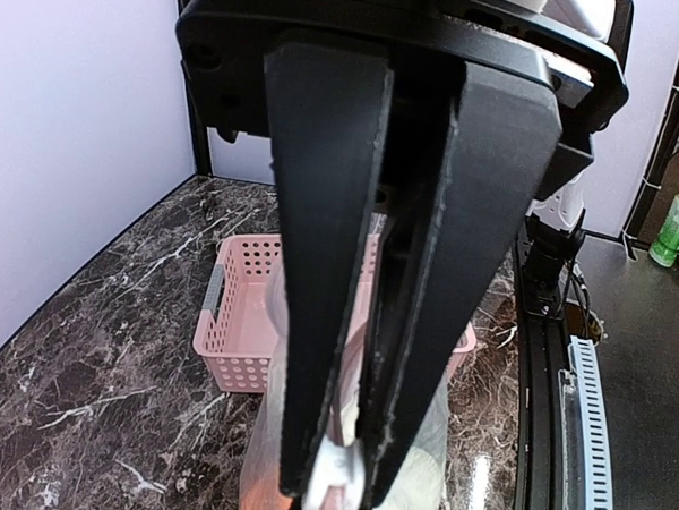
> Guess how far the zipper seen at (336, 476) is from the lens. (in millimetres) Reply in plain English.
From the viewpoint of this photo, the zipper seen at (336, 476) is 65 mm away.
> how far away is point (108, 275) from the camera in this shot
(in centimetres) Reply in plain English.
The camera sees point (108, 275) at a depth of 56.8 cm.
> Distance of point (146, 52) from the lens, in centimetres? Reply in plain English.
The distance from the camera to point (146, 52) is 64.7 cm.
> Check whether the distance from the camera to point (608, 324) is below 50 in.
yes
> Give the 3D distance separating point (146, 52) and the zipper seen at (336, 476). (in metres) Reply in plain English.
The Euclidean distance from point (146, 52) to the zipper seen at (336, 476) measures 0.833 m.
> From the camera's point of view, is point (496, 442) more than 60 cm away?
no
